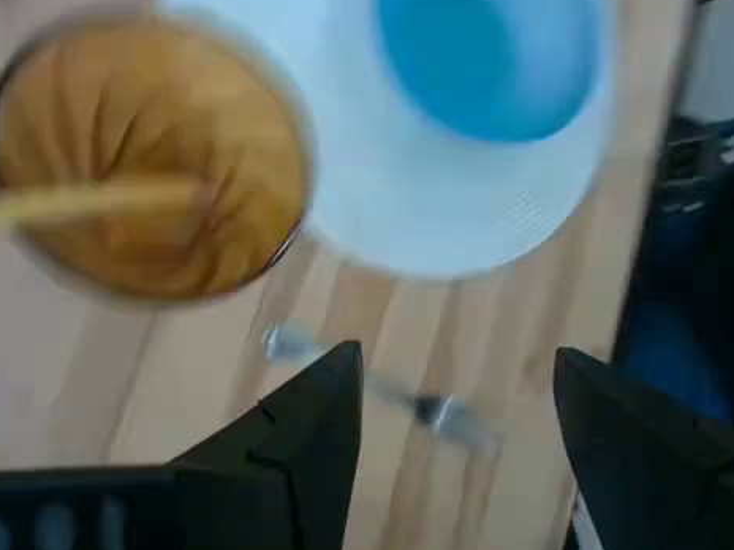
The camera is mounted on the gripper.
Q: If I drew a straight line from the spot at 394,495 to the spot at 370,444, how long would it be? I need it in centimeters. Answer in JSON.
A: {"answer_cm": 4.4}
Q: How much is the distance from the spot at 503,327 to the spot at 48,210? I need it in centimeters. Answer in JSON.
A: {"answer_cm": 32.8}
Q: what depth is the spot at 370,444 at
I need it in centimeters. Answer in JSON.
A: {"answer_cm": 36.1}
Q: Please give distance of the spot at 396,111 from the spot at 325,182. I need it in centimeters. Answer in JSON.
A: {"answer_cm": 7.5}
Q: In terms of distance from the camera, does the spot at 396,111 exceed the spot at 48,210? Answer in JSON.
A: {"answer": true}
